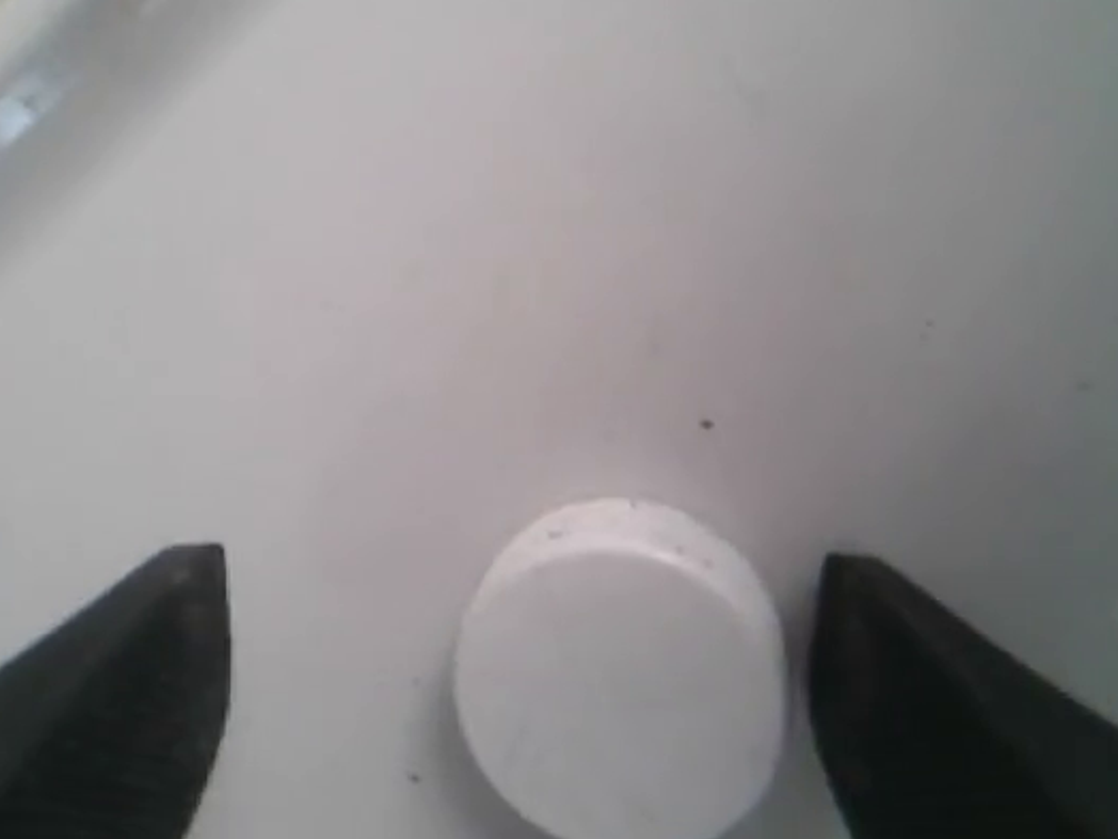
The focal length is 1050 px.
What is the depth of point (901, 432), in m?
0.127
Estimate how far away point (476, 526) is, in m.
0.141
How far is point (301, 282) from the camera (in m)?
0.140
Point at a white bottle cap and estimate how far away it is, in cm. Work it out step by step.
Pixel: (617, 679)
Edge pixels: (453, 677), (786, 677)
Size in pixels = 786 - 453 = 333 px
Real size ≈ 4.0 cm
Distance = focal length · real size / size in pixels = 1050 · 4.0 / 333 = 12.6 cm
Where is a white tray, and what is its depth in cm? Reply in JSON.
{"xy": [487, 203], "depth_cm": 13.2}
